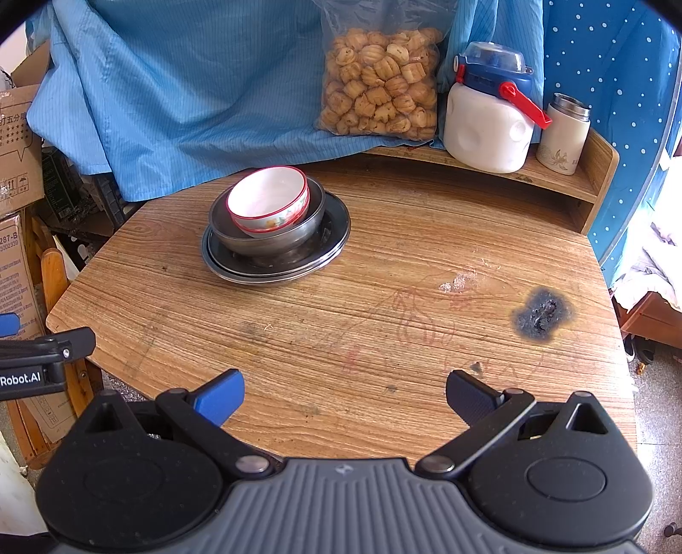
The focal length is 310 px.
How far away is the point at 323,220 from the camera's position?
0.327 m

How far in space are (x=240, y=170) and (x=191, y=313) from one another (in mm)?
291

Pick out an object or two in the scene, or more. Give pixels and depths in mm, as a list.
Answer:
- wooden table (383, 273): 326 mm
- grey metal bowl (264, 243): 279 mm
- blue cloth (192, 97): 400 mm
- low wooden shelf (554, 179): 345 mm
- small white flask (563, 137): 317 mm

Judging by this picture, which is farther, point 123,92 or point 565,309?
point 123,92

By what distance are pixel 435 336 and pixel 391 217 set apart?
17.6 centimetres

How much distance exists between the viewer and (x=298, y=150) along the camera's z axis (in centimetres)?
41.1

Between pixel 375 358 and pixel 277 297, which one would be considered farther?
pixel 277 297

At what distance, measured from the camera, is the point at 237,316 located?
29.1 cm

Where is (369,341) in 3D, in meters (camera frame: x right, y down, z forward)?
(0.021, 0.043, 0.272)

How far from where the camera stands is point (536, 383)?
23.7cm

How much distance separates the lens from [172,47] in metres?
0.317

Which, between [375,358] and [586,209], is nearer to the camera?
[375,358]

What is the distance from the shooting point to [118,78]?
0.296m

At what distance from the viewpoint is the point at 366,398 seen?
0.236 meters

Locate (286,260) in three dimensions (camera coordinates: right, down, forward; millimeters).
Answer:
(-55, -29, 295)

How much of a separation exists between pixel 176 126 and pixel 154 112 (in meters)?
0.048

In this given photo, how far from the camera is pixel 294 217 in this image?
29.7 cm

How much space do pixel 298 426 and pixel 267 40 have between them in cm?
48.8
